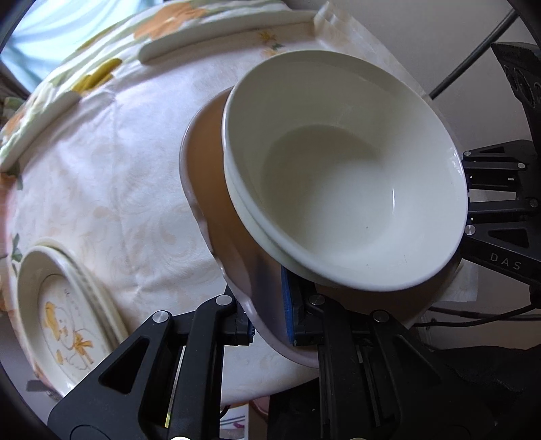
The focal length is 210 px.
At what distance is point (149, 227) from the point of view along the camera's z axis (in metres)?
0.162

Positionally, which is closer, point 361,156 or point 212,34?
point 361,156

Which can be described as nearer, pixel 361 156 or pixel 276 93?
pixel 276 93

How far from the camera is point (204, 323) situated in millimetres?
64

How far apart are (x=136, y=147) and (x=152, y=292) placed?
14.7 centimetres

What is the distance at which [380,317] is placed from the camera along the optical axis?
6.6 cm

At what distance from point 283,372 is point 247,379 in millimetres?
32

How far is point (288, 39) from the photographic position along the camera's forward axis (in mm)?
233

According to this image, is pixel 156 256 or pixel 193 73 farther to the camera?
pixel 193 73

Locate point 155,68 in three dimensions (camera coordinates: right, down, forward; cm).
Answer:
(-15.5, -18.7, 20.1)

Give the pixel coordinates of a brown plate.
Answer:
[210, 162]

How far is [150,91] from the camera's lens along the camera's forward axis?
0.198 meters

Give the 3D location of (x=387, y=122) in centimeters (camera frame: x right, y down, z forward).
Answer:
(7.3, -5.3, 10.7)

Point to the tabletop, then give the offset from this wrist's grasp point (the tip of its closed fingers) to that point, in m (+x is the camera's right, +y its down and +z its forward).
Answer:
[101,189], offset (-0.179, -0.054, 0.035)

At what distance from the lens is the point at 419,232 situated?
0.084 m

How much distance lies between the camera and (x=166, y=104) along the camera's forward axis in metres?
0.195

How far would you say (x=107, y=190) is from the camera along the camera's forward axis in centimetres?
16.6

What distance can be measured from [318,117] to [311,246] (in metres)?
0.080

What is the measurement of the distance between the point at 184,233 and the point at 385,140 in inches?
6.58
